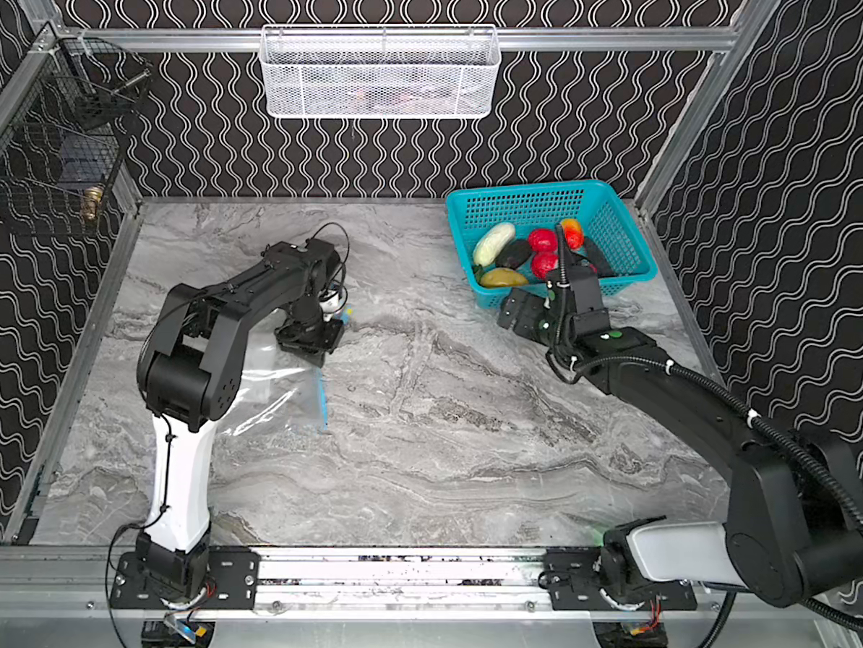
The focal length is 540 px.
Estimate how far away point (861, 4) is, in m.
0.721
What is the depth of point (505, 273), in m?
1.050
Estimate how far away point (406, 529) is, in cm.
80.7
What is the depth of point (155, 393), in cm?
56.8
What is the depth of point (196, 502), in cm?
64.5
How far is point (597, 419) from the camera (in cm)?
91.3
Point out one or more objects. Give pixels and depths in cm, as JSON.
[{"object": "dark toy eggplant", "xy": [513, 255], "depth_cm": 108.2}]
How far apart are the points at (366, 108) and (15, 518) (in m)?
0.875
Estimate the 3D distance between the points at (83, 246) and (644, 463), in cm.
108.8
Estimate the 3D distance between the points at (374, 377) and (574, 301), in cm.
40.0
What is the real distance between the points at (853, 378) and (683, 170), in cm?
55.2
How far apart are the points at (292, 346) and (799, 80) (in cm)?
89.2
